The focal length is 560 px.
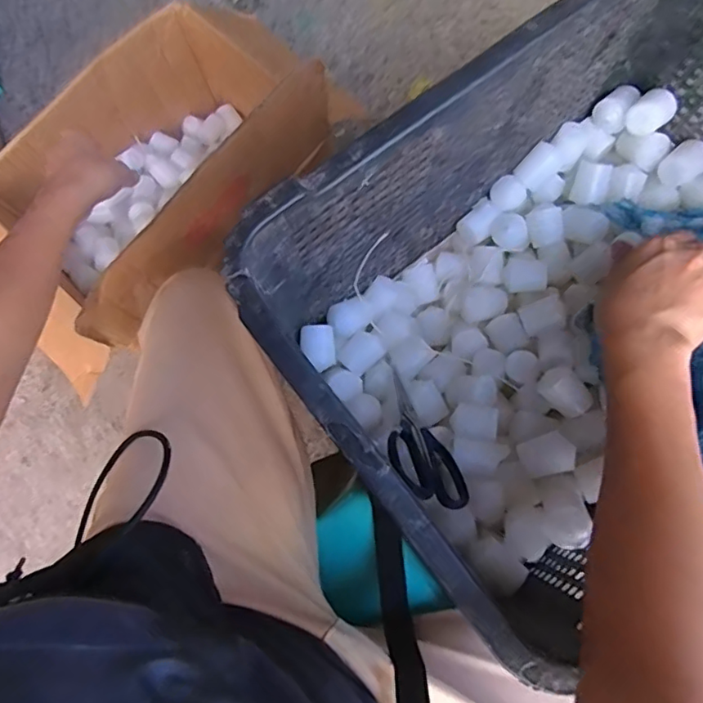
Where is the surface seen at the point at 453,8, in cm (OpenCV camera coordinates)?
(20.8, -69.9, 113.6)

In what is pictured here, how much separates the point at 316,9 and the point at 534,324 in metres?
0.927

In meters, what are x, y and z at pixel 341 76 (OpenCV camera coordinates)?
(-0.020, -0.550, 1.113)

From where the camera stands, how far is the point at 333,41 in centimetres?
113.9

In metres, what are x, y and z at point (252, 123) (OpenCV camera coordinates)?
(-0.107, -0.248, 0.606)

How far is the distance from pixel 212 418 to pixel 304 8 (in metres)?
1.033

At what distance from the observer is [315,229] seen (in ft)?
1.448

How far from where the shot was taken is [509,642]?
31.2 centimetres

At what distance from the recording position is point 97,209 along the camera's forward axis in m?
0.856

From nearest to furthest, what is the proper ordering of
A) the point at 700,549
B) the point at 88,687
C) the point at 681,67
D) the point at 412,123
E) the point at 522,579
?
the point at 88,687 → the point at 700,549 → the point at 412,123 → the point at 522,579 → the point at 681,67

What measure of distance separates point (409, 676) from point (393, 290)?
387mm

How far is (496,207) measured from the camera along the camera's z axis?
63.7 cm

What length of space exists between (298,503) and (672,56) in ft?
1.925

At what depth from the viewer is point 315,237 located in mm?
454

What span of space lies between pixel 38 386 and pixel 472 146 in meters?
0.864

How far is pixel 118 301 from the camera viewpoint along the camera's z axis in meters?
0.619

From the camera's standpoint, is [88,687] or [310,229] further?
[310,229]

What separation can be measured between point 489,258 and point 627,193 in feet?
0.550

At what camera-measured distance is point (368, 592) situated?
50.0 centimetres

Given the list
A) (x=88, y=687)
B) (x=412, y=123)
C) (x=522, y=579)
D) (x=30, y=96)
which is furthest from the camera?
(x=30, y=96)

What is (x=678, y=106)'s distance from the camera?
23.31 inches

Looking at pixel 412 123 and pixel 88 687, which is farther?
pixel 412 123
